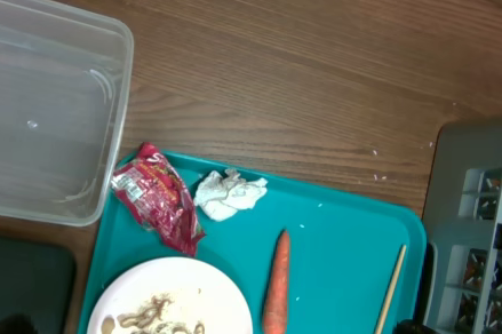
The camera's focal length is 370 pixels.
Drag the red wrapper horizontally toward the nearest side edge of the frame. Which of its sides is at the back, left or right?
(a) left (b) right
(b)

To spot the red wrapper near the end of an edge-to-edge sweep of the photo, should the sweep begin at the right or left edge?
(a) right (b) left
(a)

